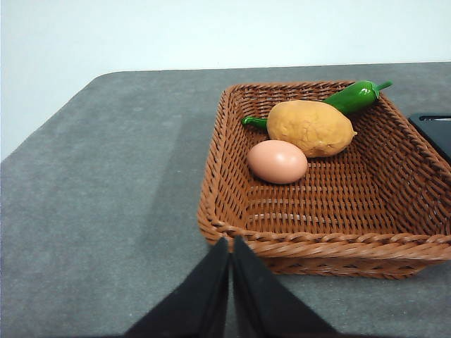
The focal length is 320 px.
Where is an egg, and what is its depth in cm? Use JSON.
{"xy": [276, 161], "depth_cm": 30.4}
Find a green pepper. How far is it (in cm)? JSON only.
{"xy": [361, 94], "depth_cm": 36.9}
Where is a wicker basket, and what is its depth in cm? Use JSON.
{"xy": [367, 214], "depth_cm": 28.9}
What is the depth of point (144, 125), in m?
0.475
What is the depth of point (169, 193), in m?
0.336
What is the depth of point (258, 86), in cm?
43.2
